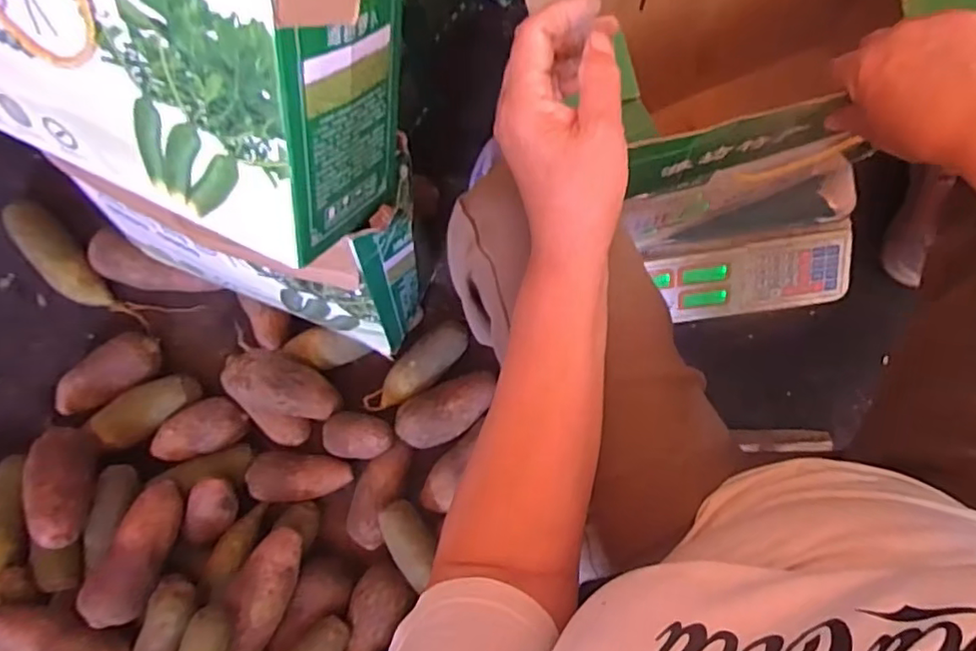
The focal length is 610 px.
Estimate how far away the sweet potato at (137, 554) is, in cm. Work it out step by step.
Edges: (171, 480), (97, 628)
Physical span ≈ 19.7 cm
Span in the image = √((171 - 97)² + (628 - 480)²) = 165 px
Distance from the camera = focal length · physical span / span in the image = 610 · 19.7 / 165 = 72.8 cm
